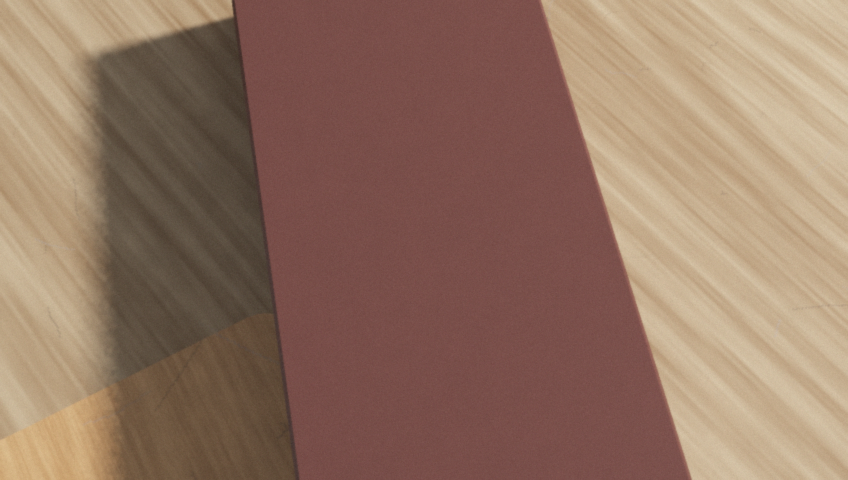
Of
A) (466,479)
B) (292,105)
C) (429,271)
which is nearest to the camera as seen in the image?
(466,479)

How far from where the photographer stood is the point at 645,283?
26.4 cm

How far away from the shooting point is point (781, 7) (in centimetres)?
30.6

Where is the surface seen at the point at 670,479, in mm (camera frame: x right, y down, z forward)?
(45, 44, 208)

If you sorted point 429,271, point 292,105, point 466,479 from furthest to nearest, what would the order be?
point 292,105 > point 429,271 > point 466,479

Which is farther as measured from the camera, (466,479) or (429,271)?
(429,271)

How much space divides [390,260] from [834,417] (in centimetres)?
10.3

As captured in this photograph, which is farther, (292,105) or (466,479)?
(292,105)

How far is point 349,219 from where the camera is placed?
23.7 cm

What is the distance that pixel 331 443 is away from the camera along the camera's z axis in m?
0.212

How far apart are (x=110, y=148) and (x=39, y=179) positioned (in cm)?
1.9

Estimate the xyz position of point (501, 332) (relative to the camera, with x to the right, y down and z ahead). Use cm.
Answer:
(1.5, 1.8, 22.3)

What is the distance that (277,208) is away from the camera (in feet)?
0.781

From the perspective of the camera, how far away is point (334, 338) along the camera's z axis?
223mm

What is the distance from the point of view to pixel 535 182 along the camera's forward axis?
9.48 inches

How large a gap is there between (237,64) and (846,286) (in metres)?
0.160

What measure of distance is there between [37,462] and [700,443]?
0.141m

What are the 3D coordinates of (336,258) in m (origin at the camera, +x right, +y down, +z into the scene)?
(-0.018, 0.004, 0.232)

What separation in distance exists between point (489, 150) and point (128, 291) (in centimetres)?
9.0

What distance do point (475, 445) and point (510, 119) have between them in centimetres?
7.5

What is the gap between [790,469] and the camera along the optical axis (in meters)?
0.241

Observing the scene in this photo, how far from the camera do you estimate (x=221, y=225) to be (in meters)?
0.273
